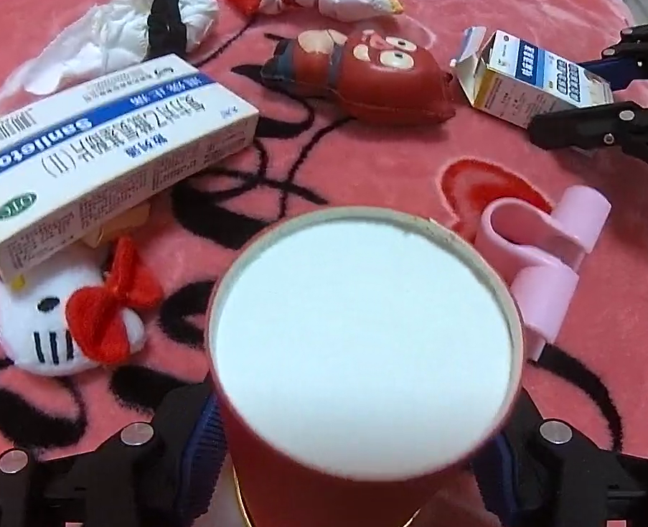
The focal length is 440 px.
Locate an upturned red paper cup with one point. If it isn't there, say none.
(362, 369)
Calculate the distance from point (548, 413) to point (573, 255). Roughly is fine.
56 mm.
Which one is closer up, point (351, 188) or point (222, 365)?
Point (222, 365).
